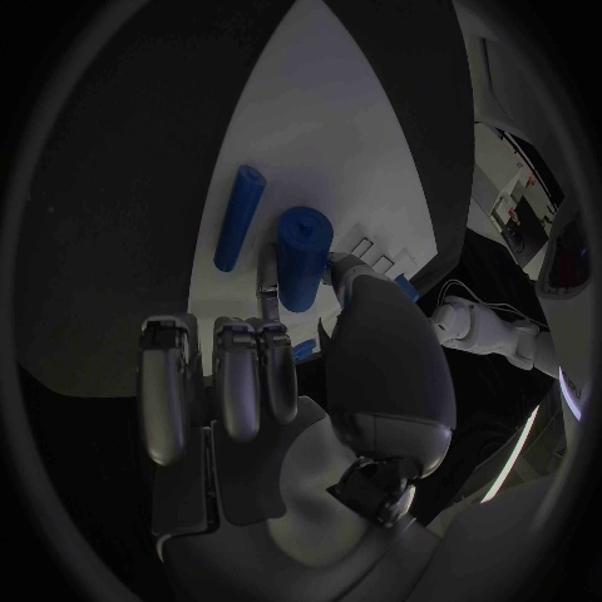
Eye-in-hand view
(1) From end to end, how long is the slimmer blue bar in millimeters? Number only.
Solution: 50
